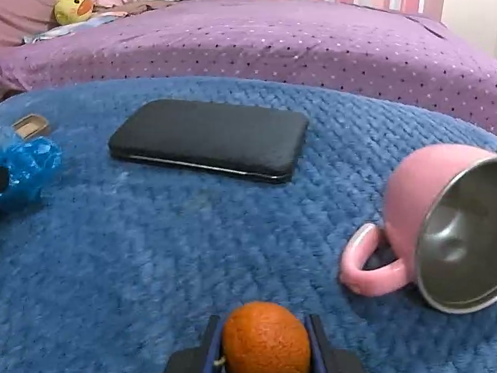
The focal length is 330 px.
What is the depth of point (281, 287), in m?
0.16
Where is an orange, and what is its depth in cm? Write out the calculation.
Pixel: (265, 341)
Opposite edges: (224, 356), (310, 356)
Size in pixels = 310 - 224 = 86 px
Actual size: about 2.6 cm
Distance = focal length * actual size / size in pixels = 330 * 2.6 / 86 = 10.0 cm
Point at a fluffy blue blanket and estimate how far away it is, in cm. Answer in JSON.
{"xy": [74, 295], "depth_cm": 15.6}
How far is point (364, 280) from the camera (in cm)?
14.9
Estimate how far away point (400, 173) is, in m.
0.16
